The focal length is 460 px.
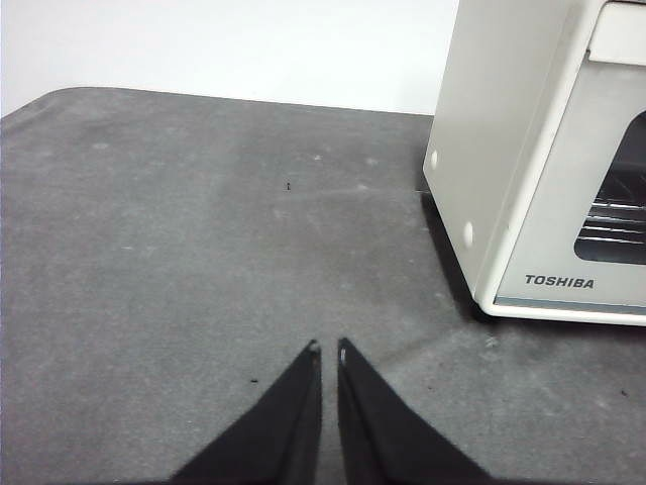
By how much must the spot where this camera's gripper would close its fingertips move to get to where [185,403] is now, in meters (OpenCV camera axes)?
(-0.077, 0.055, 0.119)

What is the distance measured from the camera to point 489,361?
0.934ft

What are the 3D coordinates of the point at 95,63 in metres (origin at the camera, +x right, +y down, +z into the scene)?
(-0.333, -0.255, 0.653)

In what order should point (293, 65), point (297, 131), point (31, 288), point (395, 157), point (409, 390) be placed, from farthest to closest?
point (293, 65) → point (297, 131) → point (395, 157) → point (31, 288) → point (409, 390)

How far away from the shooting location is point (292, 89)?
0.678 meters

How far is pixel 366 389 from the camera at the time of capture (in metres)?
0.092

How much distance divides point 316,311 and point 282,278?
4.3cm

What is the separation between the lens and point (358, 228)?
0.406 m

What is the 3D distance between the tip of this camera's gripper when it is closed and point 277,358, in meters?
0.158

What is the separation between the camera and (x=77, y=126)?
1.795ft

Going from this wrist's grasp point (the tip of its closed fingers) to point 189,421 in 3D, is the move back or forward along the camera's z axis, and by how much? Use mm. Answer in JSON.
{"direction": "forward", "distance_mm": 110}

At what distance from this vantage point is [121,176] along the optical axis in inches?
17.73

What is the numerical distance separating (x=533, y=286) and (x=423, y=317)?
0.074 metres

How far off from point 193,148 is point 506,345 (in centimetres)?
39.2

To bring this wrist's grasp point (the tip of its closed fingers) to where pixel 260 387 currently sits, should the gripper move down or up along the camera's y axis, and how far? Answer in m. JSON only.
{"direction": "down", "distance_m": 0.050}

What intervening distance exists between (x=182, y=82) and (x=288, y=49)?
0.534 feet

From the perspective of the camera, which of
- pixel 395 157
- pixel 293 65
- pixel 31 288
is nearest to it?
pixel 31 288

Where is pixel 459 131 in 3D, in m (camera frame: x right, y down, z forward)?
(0.095, -0.082, 0.338)

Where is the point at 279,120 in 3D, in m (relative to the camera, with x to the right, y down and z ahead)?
(-0.071, -0.167, 0.627)

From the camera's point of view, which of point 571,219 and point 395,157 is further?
point 395,157

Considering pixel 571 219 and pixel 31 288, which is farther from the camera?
pixel 31 288

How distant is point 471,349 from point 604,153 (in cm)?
13.7

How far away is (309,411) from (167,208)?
35.2cm

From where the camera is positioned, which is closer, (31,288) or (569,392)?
(569,392)

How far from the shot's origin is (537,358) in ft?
0.953

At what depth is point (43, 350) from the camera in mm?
264

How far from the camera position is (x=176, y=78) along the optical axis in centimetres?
66.7
